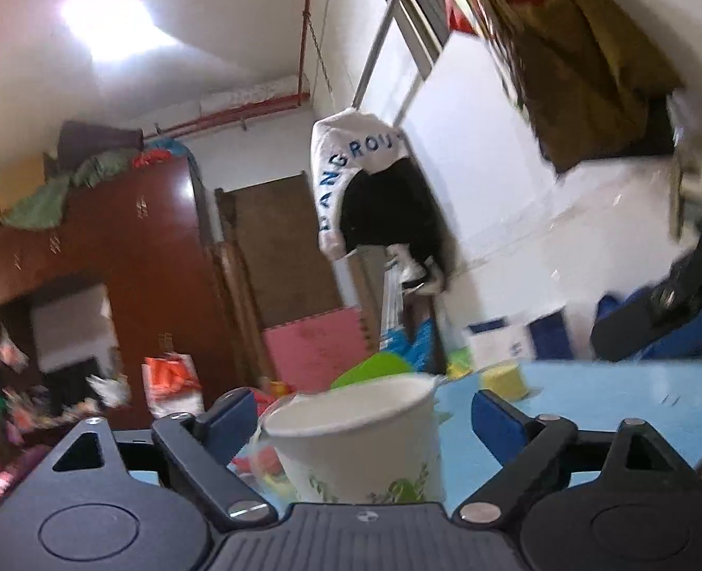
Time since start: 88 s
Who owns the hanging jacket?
Can't tell from the photo.

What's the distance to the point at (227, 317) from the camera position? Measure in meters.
About 2.54 metres from the camera.

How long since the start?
88 s

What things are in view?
Gripper, white cup, jacket, cabinet, pink board, hanging clothes.

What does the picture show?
A gripper's dark jaws are around a white cup with a green leafy pattern, in a cluttered room with a brown cabinet and hanging clothes.

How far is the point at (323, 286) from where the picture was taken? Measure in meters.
Estimated at 3.02 metres.

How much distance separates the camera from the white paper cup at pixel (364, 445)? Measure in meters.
It's roughly 0.12 metres from the lens.

